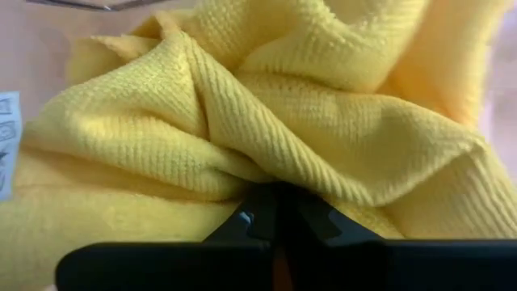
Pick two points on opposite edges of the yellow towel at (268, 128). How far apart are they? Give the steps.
Physical size ≈ 13.8 cm
Endpoints: (20, 155), (479, 106)
Apparent size = √((479 − 20)² + (155 − 106)²) = 462 px
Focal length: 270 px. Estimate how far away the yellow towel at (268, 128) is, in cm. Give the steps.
Distance = focal length × physical size / apparent size = 270 × 13.8 / 462 = 8.1 cm
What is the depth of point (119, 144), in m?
0.074
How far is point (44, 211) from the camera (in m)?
0.076
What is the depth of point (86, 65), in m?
0.104
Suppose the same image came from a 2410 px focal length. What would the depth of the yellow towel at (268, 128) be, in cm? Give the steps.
Distance = focal length × physical size / apparent size = 2410 × 13.8 / 462 = 72.0 cm
